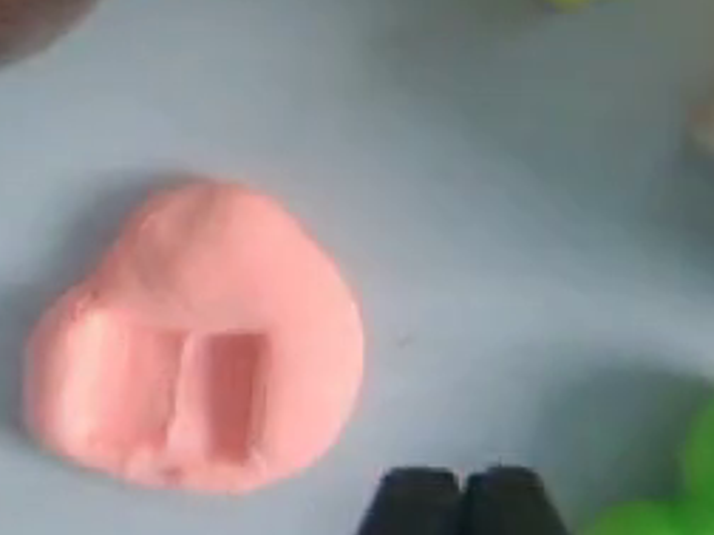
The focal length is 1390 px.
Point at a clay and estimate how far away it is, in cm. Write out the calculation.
Pixel: (199, 366)
Opposite edges: (104, 472), (313, 241)
Size in the image = √((313 - 104)² + (472 - 241)²) = 312 px
Physical size ≈ 5.5 cm
Depth = focal length × physical size / size in the image = 1390 × 5.5 / 312 = 24.5 cm
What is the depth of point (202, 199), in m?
0.247
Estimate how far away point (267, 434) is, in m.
0.248
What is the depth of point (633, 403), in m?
0.266
